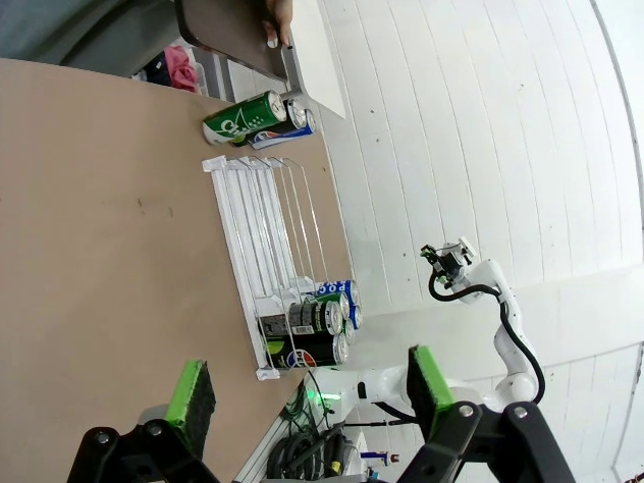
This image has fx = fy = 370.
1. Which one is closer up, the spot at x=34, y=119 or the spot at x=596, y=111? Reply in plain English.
The spot at x=34, y=119, I think.
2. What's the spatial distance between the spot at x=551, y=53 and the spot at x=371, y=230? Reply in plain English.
Approximately 1.62 m.
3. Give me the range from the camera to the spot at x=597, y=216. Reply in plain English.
About 1.80 m.
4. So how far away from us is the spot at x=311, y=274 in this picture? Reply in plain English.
The depth is 0.91 m.
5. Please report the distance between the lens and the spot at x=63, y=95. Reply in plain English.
0.31 m or so.
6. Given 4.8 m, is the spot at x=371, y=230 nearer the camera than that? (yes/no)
Yes.
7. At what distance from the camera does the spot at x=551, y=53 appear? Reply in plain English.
Close to 1.73 m.
